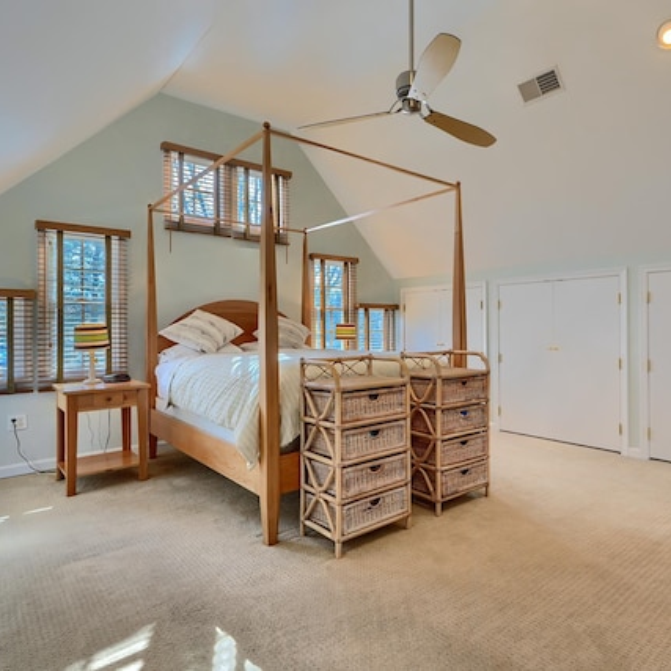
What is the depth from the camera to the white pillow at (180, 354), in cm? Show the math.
Edge pixels: (158, 361), (201, 352)
True span across the line of sight ≈ 39.3 cm
Apparent span = √((201 - 158)² + (361 - 352)²) = 44 px
Focal length ≈ 450 px
Depth = focal length × true span / apparent span = 450 × 39.3 / 44 = 401.9 cm
